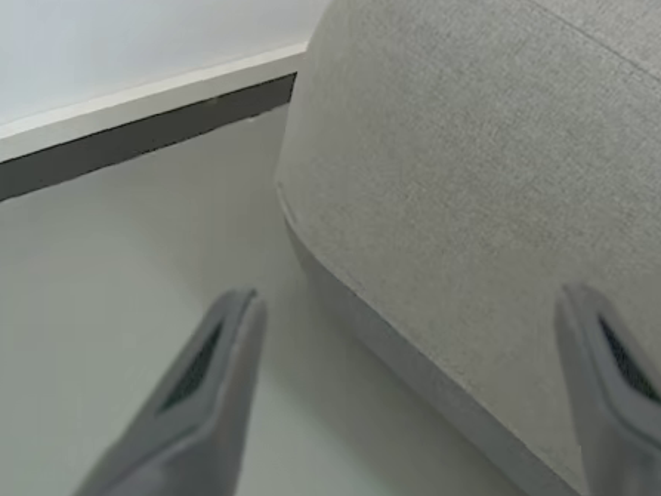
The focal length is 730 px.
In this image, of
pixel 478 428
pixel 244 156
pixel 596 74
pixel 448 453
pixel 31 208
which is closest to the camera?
pixel 596 74

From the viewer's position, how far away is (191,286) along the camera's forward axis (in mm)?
602

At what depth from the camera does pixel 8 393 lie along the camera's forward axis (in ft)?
1.64

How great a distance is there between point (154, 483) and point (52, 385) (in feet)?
1.56

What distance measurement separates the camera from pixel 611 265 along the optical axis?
33.8cm

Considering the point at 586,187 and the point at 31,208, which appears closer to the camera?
the point at 586,187

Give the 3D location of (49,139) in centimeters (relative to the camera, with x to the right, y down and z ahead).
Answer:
(-22.4, -8.7, 59.6)

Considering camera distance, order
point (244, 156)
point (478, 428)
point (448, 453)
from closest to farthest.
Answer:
1. point (478, 428)
2. point (448, 453)
3. point (244, 156)

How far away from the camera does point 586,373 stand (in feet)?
0.29

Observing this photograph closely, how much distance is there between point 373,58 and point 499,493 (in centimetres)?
32.4

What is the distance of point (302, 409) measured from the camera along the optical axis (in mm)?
540

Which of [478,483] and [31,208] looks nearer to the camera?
[478,483]

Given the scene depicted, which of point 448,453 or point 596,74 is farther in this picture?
point 448,453

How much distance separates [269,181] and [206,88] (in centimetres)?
10.6

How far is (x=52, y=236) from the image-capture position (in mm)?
607

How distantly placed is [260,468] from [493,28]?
32.4cm

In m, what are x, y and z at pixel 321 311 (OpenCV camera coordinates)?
(-0.006, 0.054, 0.610)

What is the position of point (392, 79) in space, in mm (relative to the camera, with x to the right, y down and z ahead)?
(35, -94, 400)

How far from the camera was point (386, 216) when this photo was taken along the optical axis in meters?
0.43

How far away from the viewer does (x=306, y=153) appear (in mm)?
470

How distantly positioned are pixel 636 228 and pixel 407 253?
5.62 inches

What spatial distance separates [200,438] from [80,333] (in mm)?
495

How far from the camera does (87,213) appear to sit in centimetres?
63.3
